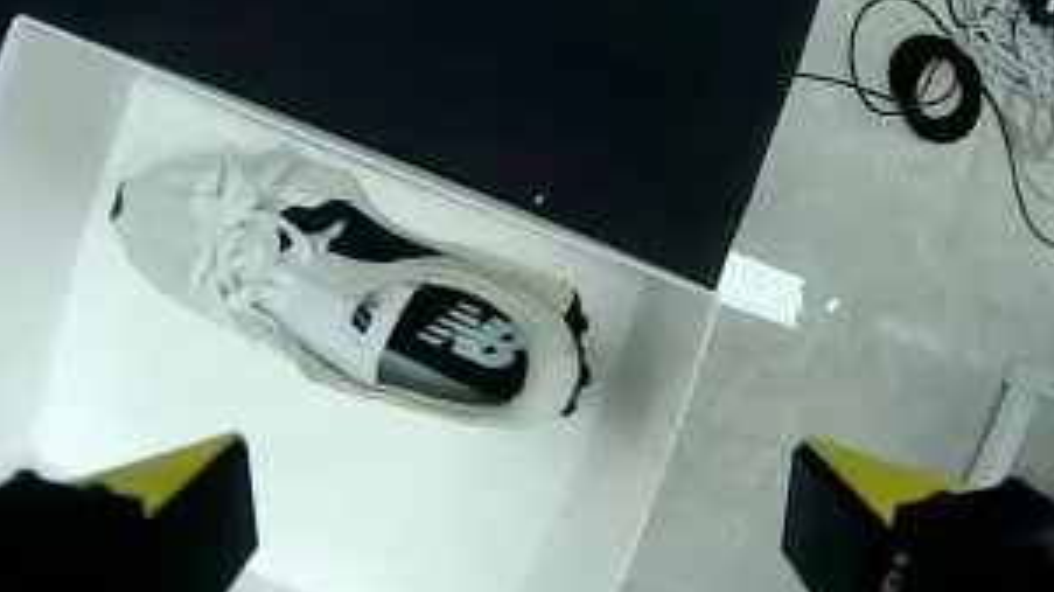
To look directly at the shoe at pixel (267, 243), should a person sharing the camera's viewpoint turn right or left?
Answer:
left
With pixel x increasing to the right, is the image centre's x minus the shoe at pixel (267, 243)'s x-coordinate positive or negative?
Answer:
positive
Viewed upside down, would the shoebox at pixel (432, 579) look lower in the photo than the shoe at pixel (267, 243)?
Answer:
no
